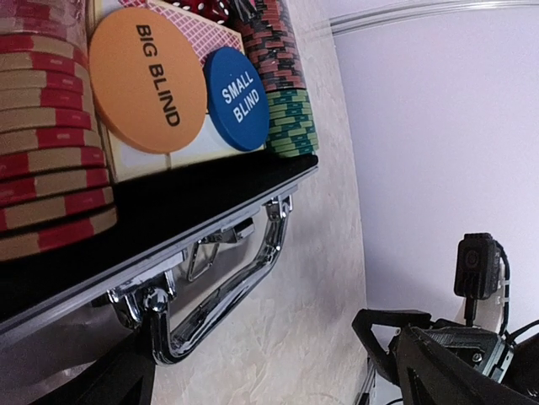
Input: Is it the chrome handle at (171, 348) or the orange disc at (146, 76) that's closer to the gripper fingers?
Output: the chrome handle
Input: how much to move the arm left or right and up or down so it lines up with the blue disc at (238, 109)
A rough figure will do. Don't use digits.
Output: left by one centimetre, then up by seven centimetres
Input: how far do I still have to push forward to be even with the blue disc at (238, 109)
A rough figure will do. Don't use digits.
Output: six centimetres
